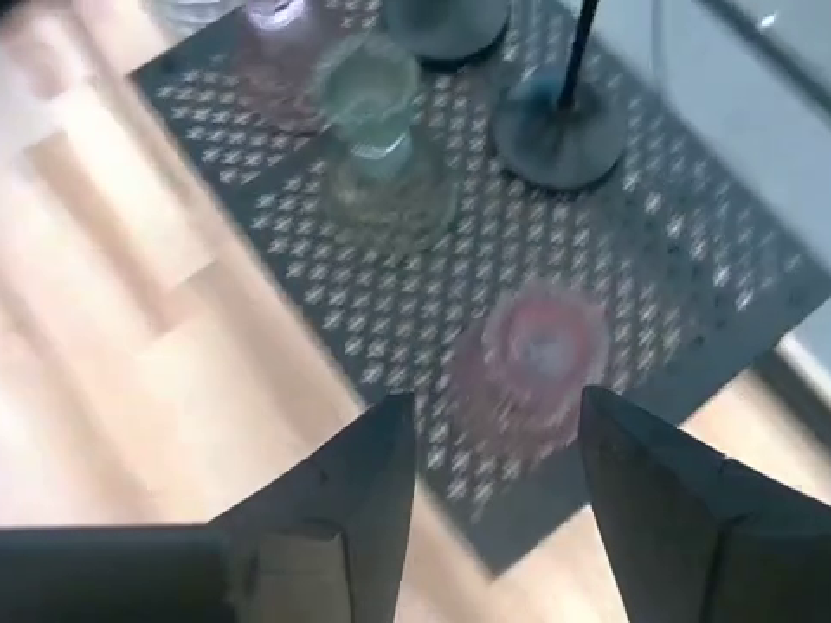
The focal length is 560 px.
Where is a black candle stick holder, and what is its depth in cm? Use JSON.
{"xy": [556, 128], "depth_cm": 27.6}
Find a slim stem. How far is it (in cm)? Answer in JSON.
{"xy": [568, 92], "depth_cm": 25.6}
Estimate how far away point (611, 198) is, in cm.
28.5
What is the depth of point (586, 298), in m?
0.273
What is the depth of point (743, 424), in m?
0.386
